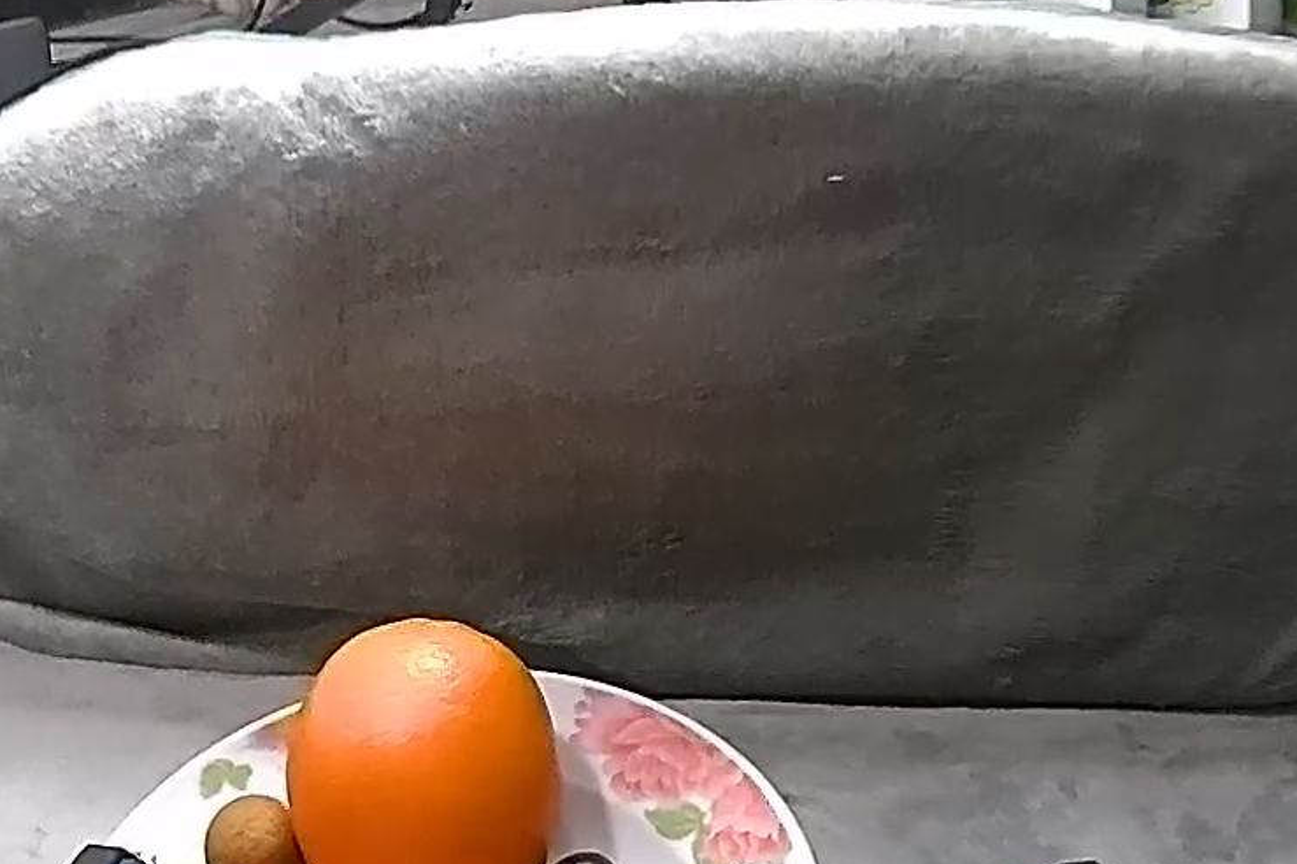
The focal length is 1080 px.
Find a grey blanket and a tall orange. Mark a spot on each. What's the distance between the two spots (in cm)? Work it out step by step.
Grey blanket: pixel (1218, 831), depth ≈ 25.1 cm
Tall orange: pixel (422, 777), depth ≈ 22.8 cm
Gap in the image plane ≈ 20.9 cm
Depth gap = 25.1 - 22.8 = 2.3 cm
Distance = √(gap in the image plane² + depth gap²) = √(20.9² + 2.3²) = 21.0 cm
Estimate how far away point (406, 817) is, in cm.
22.7
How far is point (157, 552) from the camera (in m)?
0.345
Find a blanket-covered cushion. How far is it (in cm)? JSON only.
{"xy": [664, 334], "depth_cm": 26.7}
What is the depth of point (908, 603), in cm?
29.7
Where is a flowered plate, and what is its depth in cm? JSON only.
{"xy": [716, 808], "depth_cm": 25.7}
